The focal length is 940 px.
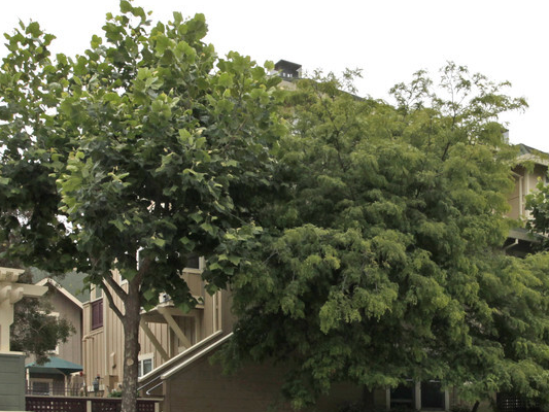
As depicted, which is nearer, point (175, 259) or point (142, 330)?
point (175, 259)

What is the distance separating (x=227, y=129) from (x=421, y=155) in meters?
3.50

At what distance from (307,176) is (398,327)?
3169 millimetres

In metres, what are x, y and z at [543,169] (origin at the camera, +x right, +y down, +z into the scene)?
(8.59, -1.18, 29.47)

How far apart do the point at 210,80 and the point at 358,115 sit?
2.97 m

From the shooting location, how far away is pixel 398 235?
1584 cm

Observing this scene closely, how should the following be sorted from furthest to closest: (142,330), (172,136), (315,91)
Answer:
(142,330), (315,91), (172,136)

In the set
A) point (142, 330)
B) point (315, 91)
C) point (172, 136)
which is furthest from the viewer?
point (142, 330)

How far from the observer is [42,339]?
25.5 m

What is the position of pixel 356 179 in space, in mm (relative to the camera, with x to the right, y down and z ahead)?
(1491, -471, 16846)

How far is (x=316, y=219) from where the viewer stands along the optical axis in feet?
54.9

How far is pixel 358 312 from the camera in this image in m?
15.4

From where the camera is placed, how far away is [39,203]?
55.3 feet

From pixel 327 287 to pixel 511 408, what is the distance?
410 inches

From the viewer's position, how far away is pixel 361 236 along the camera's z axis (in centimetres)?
1575

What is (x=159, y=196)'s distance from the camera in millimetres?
16091

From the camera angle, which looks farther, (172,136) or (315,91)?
(315,91)

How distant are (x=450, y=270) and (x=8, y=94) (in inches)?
329

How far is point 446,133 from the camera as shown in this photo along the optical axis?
17820mm

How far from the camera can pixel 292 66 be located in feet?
98.6

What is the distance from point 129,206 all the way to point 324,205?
3.56 meters

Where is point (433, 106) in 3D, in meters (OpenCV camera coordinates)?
(3.25, -2.03, 19.07)

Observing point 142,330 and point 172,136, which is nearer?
point 172,136
